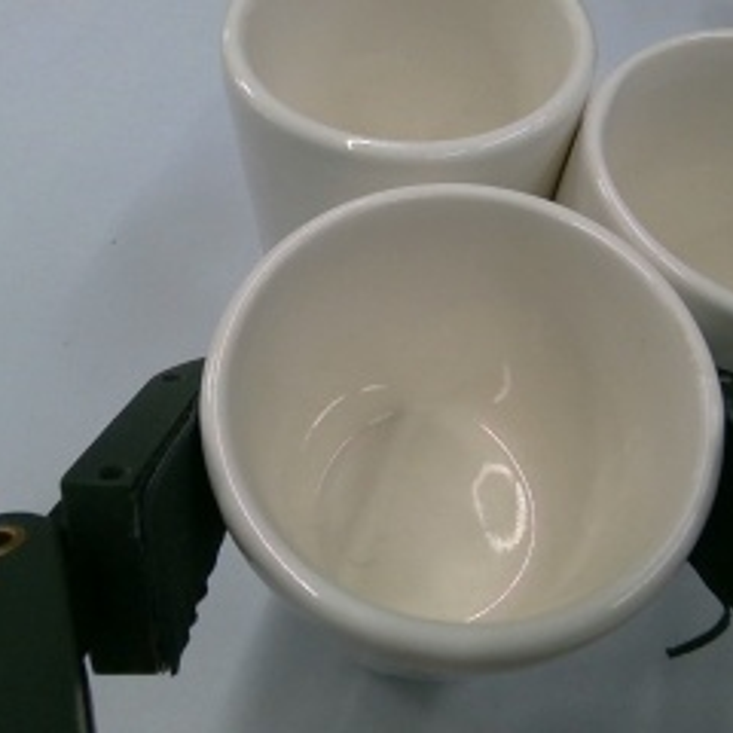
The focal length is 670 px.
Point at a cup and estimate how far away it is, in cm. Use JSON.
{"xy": [395, 93], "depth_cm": 14.7}
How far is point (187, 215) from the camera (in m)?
0.179
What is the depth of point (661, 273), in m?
0.088
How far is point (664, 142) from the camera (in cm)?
12.2
